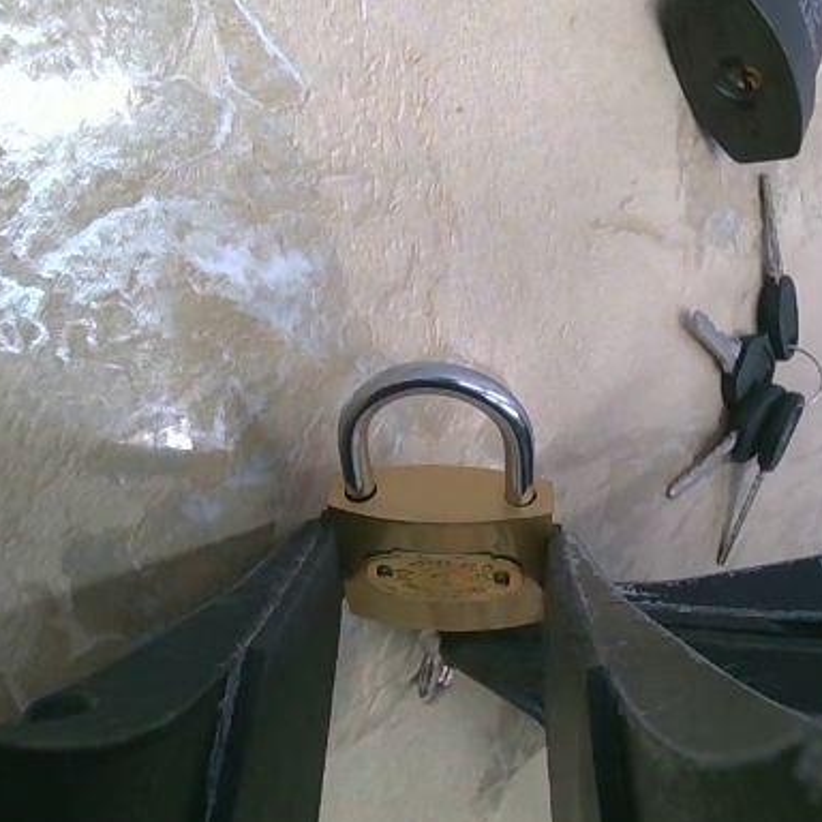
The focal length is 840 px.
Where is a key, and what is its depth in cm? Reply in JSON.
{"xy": [780, 320], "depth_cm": 28.1}
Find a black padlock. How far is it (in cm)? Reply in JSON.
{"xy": [746, 11], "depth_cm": 20.0}
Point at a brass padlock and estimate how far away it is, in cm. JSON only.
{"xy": [442, 544], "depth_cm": 13.6}
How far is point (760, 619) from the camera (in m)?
0.159
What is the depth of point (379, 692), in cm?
16.9
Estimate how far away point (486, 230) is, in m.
0.176
